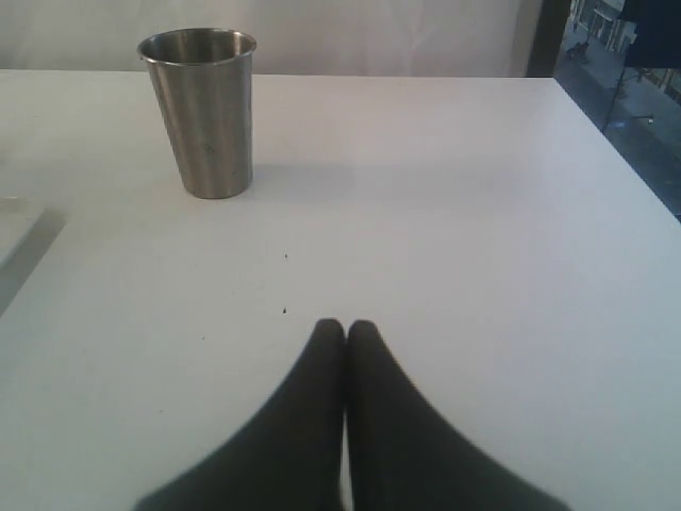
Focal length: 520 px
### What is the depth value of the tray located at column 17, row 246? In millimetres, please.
The tray located at column 17, row 246 sits about 389 millimeters away.

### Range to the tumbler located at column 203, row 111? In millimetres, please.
It's roughly 398 millimeters from the lens.

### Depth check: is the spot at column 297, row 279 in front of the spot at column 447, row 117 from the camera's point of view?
yes

